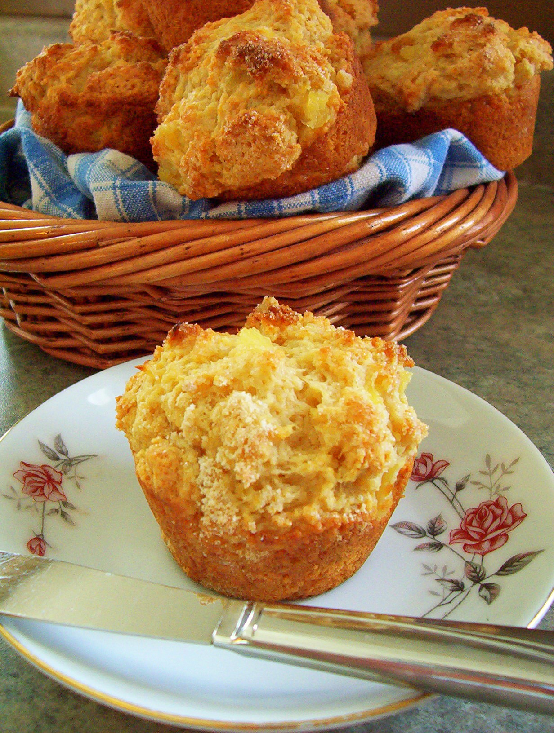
Q: Say the depth of the golden brown muffin near (270, 449).
A: 17 cm B: 12 cm C: 24 cm
A: C
Q: Who is nearer to the camera, the point at (264, 549) or the point at (340, 137)?
A: the point at (264, 549) B: the point at (340, 137)
A: A
Q: I need to know which of the point at (386, 198) and the point at (175, 462) is farther from the camera.
A: the point at (386, 198) B: the point at (175, 462)
A: A
Q: Tell me how far it is between the golden brown muffin near (270, 449) and the muffin base near (274, 554).
A: 6 cm B: 3 cm
A: B
